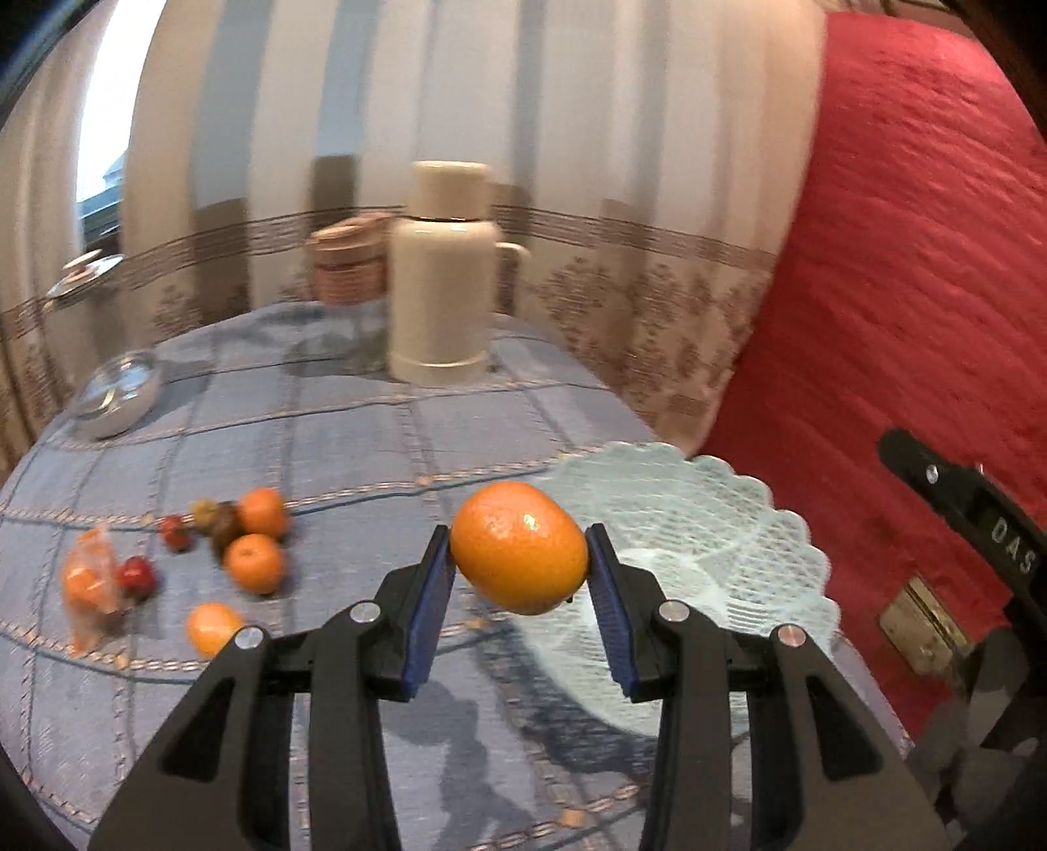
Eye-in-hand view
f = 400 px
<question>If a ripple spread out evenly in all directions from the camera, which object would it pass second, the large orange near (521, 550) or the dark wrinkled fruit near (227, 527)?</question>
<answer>the dark wrinkled fruit</answer>
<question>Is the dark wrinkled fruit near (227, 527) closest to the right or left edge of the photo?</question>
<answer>left</answer>
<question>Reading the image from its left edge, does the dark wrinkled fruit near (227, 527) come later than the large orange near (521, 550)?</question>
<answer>no</answer>
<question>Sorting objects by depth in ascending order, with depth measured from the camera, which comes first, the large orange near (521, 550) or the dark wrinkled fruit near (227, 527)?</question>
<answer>the large orange</answer>
